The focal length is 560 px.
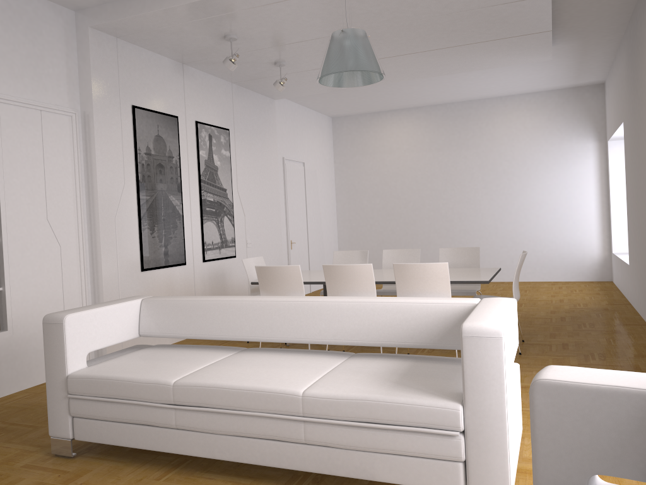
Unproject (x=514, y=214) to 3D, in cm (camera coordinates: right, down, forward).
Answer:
(360, -31, 1053)

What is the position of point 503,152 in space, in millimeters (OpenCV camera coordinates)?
(3404, -1478, 10571)

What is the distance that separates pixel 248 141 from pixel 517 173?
525cm

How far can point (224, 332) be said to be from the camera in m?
3.54

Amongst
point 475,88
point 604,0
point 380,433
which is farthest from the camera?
point 475,88

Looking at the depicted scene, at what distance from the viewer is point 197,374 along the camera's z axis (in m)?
3.03

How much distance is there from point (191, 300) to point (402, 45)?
4.27m

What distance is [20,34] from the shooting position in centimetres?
492

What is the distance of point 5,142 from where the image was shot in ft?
15.6

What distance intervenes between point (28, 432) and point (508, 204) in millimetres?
8930

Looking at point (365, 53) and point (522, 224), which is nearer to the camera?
point (365, 53)

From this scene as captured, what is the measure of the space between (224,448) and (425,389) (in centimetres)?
108

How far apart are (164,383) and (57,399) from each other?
2.63 feet

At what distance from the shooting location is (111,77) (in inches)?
224

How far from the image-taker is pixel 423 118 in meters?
11.1

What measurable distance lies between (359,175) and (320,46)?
17.7 feet

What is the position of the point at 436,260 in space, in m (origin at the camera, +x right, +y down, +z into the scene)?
(2.26, 0.59, 11.12)

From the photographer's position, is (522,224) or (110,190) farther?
(522,224)

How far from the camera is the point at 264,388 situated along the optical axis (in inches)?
108

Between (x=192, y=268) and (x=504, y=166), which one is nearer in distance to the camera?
(x=192, y=268)

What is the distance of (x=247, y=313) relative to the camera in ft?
11.5

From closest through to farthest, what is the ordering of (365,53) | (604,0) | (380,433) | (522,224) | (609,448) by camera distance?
1. (609,448)
2. (380,433)
3. (365,53)
4. (604,0)
5. (522,224)

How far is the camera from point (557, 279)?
1029cm
